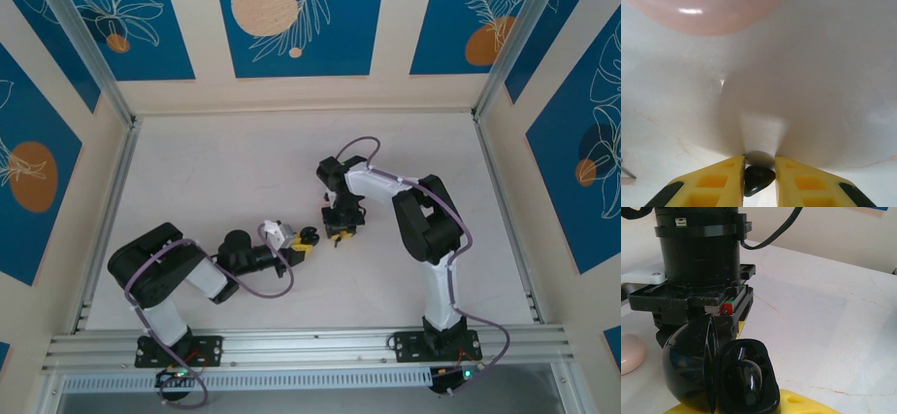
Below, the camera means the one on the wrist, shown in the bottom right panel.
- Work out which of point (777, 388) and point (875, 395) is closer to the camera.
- point (777, 388)
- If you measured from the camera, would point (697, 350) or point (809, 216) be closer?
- point (697, 350)
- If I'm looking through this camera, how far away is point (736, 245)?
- 157 millimeters
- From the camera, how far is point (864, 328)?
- 326 millimeters
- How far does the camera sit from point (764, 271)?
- 453 millimeters
